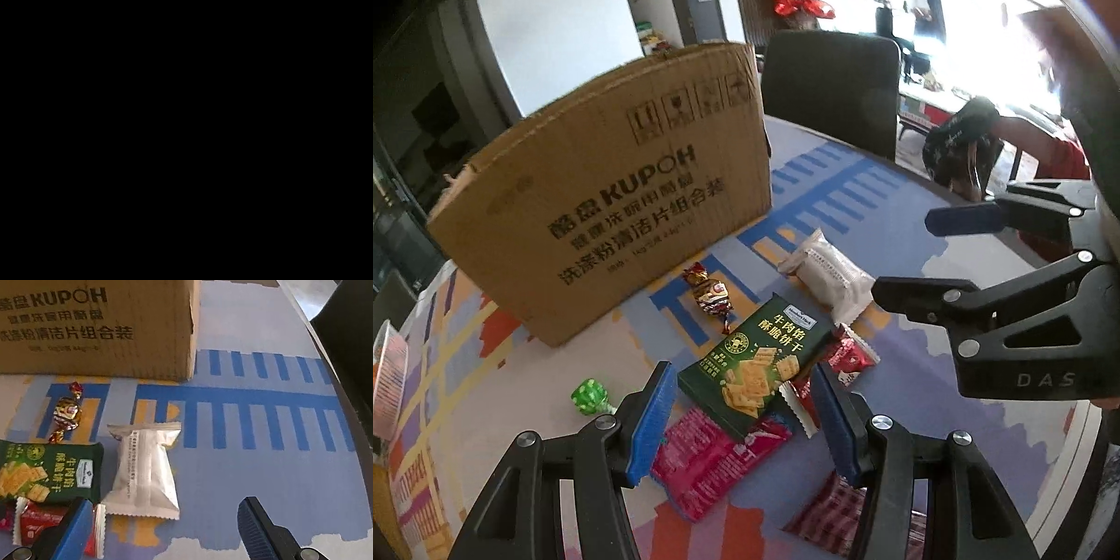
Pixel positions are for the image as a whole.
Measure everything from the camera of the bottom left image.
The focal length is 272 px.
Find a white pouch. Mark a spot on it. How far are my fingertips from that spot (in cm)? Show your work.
Where the fingertips would meet: at (167, 502), depth ~ 12.9 cm
White pouch: at (146, 468), depth ~ 16.7 cm
Ahead = object depth - fingertip depth = 16.7 - 12.9 = 3.8 cm
Right of the fingertips ~ -1.3 cm
Down from the fingertips ~ -1.1 cm
Distance = sqrt(ahead**2 + right**2 + down**2) = sqrt(3.8**2 + (-1.3)**2 + (-1.1)**2) = 4.2 cm
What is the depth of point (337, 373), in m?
0.585
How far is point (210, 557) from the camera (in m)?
0.155
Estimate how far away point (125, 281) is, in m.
0.161
